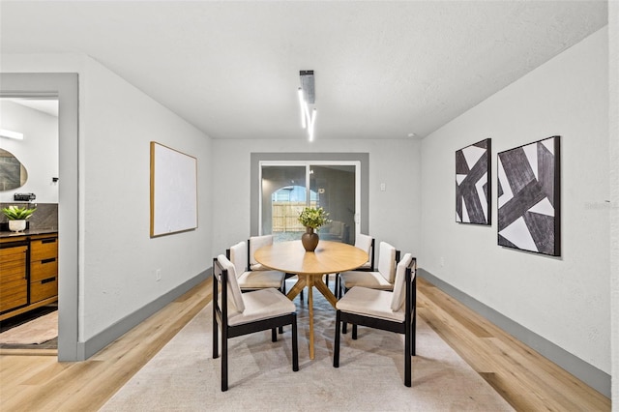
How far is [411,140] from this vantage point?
5082mm

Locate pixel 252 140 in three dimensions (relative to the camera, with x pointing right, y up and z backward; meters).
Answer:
(-1.00, 1.15, -5.12)

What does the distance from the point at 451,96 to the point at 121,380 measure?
3.85m

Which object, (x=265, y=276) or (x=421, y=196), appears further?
(x=421, y=196)

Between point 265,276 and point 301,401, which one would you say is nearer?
point 301,401

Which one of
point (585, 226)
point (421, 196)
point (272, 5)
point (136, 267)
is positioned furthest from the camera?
point (421, 196)

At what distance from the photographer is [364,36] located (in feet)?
6.61

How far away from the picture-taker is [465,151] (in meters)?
3.53

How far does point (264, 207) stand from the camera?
5.21 m

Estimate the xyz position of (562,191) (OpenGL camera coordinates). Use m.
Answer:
(1.94, 0.11, -2.22)

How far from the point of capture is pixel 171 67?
97.8 inches

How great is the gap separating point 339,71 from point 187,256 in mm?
3172

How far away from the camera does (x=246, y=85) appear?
283 centimetres

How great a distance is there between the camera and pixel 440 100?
10.5 ft

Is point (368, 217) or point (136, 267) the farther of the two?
point (368, 217)

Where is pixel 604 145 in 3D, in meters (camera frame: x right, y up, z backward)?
(1.94, 0.40, -1.91)

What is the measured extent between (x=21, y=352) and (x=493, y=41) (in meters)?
4.38

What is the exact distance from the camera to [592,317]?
2.01 meters

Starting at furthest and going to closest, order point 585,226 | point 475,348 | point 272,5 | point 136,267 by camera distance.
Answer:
point 136,267
point 475,348
point 585,226
point 272,5

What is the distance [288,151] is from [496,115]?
124 inches

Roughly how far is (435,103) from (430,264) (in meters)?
2.51

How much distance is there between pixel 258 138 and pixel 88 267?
3320 mm

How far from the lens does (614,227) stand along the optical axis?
520 millimetres
